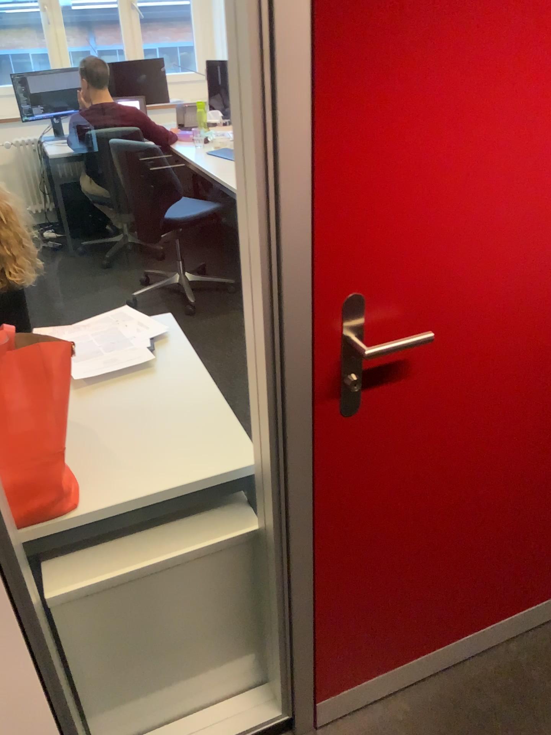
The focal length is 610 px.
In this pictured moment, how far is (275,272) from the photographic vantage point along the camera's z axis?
2.91 feet

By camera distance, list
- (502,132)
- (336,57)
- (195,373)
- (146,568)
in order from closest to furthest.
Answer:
(336,57) → (502,132) → (146,568) → (195,373)

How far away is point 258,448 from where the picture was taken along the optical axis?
42.4 inches

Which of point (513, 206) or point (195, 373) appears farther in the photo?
point (195, 373)

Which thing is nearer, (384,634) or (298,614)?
(298,614)

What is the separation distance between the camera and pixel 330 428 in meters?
1.08

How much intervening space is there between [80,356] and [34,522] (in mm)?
605

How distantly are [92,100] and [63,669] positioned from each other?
366cm

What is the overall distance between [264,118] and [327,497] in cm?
69

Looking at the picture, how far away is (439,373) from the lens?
1123 mm

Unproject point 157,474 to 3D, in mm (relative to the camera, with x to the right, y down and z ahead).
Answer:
(-236, 231, 1229)

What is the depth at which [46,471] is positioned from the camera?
110 cm

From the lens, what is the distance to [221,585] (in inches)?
51.1

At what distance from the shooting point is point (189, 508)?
1.27m

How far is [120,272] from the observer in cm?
418

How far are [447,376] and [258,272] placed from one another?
45 centimetres

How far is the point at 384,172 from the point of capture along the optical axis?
2.92ft

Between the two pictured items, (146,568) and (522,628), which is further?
(522,628)

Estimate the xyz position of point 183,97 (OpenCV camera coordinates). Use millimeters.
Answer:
(-727, -2101, 4875)

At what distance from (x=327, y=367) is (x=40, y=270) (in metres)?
3.47

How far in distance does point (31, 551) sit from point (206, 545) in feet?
1.09

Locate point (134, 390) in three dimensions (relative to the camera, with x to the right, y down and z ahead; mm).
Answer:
(-348, 77, 1517)

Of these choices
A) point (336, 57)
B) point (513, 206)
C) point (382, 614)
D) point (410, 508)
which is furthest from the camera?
point (382, 614)
